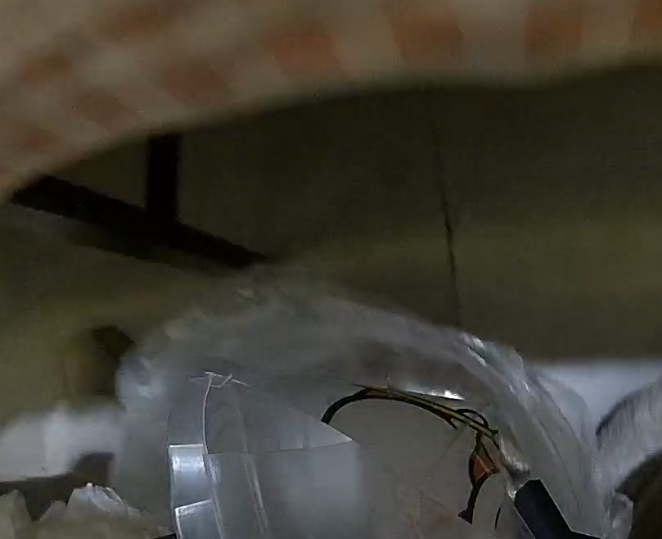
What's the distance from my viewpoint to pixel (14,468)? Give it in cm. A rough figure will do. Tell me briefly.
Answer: Along the camera's viewing axis, pixel (14,468) is 50 cm out.
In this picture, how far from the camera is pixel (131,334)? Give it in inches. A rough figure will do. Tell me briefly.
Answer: The depth of pixel (131,334) is 18 in.
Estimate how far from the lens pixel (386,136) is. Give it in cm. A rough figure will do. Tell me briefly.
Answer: The estimated depth of pixel (386,136) from the camera is 44 cm.
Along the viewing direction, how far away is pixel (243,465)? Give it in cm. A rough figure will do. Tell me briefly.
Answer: The distance from the camera to pixel (243,465) is 8 cm.
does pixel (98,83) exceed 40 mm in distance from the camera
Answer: Yep
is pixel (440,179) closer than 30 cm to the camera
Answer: Nope
